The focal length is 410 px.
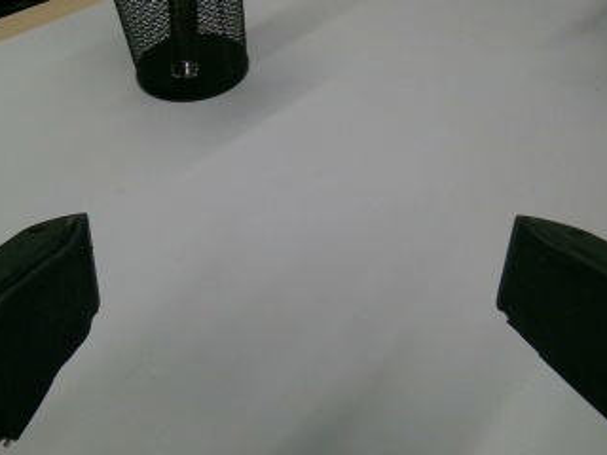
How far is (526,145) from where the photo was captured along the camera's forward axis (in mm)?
253

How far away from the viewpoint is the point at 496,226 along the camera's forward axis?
0.703ft

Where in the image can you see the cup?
(183, 46)

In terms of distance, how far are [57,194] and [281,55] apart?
7.39 inches

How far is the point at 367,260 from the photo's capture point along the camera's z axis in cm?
20.0

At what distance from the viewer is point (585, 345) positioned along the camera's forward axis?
0.076 metres

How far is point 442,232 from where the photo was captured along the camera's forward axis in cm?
21.1

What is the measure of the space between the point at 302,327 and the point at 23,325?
12.5cm

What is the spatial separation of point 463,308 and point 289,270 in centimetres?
7.9

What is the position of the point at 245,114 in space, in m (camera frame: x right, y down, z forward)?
(-0.038, -0.074, 0.266)

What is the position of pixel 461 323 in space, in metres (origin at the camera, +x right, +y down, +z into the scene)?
(0.067, 0.041, 0.181)

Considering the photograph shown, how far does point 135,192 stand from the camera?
222 mm

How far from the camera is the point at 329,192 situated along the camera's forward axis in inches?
8.90

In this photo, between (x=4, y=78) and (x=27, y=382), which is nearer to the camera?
(x=27, y=382)

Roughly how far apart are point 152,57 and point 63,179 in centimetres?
9.5

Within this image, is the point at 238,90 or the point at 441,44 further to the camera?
the point at 441,44

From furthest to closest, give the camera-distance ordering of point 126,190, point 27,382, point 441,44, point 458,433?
point 441,44 > point 126,190 > point 458,433 > point 27,382

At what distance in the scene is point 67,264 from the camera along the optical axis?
0.077 meters
